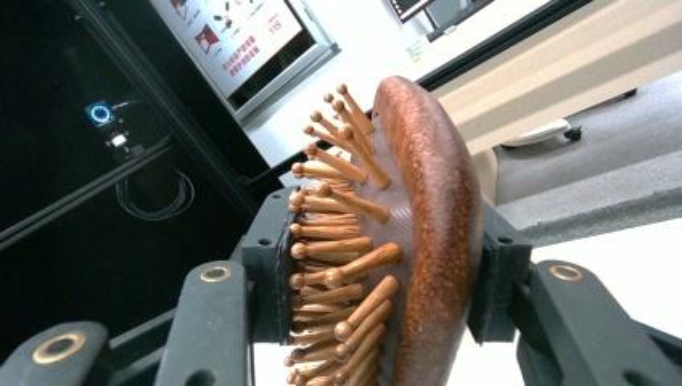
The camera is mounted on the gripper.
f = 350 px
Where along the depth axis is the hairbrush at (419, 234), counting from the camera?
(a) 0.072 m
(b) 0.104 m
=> a
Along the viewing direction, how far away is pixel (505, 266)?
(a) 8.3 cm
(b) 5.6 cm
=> a
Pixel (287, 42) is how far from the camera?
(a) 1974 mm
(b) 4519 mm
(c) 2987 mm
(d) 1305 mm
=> d
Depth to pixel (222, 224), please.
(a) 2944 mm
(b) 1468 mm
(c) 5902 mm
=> b
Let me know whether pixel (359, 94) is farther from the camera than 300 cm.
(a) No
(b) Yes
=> a
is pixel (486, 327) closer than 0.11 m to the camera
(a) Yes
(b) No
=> a
